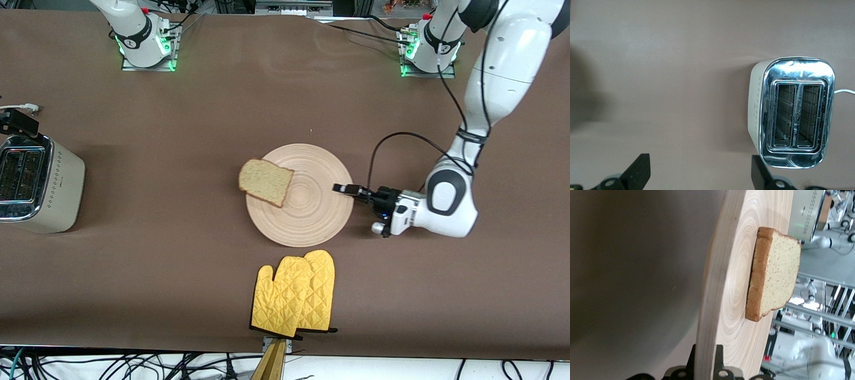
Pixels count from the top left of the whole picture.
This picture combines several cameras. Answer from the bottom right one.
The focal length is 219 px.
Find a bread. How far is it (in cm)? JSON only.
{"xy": [773, 275], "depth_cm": 24.5}
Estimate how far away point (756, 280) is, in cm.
22.8
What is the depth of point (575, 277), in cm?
16.8
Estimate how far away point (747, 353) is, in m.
0.269
